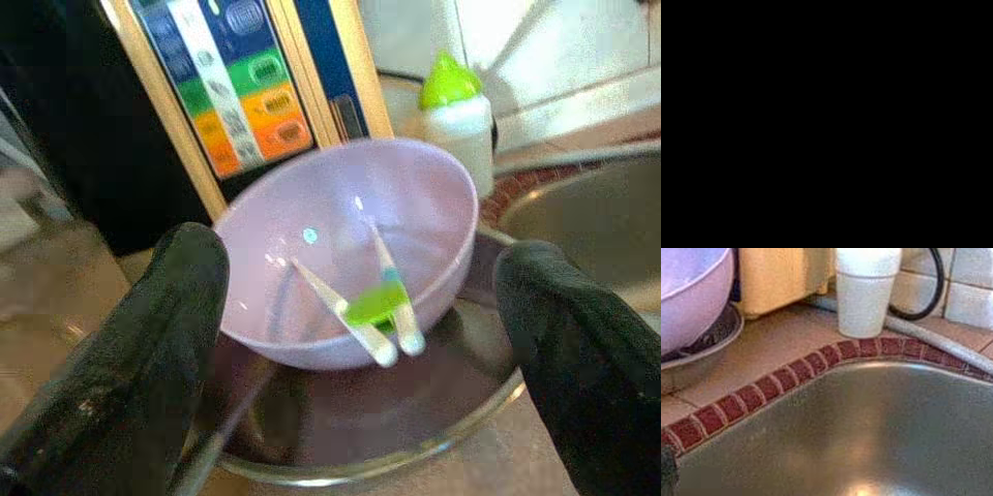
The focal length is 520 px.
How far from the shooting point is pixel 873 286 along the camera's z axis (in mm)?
425

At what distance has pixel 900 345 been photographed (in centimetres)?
44.6

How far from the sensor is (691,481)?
0.312 m

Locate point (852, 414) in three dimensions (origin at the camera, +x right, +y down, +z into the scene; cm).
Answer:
(2.1, 3.6, 43.3)

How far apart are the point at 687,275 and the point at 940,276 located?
0.219m

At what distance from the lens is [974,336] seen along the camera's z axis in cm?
47.2

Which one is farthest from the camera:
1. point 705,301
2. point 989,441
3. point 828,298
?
point 828,298

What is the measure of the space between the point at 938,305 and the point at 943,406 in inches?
4.80

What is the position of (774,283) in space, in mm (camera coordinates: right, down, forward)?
(-44, -73, 433)

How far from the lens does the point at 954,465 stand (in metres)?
0.434

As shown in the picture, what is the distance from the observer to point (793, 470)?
0.409 m

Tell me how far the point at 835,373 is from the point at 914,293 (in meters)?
0.135

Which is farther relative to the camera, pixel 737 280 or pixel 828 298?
pixel 828 298

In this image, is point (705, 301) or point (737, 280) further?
point (737, 280)

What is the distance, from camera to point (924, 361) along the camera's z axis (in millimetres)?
433

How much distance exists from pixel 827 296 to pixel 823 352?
110 millimetres

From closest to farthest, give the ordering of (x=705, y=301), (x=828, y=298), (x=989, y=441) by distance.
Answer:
(x=705, y=301) < (x=989, y=441) < (x=828, y=298)

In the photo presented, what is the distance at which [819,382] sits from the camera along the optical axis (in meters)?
0.410

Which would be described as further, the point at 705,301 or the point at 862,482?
the point at 862,482

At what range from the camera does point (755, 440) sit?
36.0 centimetres

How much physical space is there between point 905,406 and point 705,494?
0.620ft

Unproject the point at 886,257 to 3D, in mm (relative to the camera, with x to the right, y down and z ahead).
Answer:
(46, -89, 415)

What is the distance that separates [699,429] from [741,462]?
4.8 centimetres
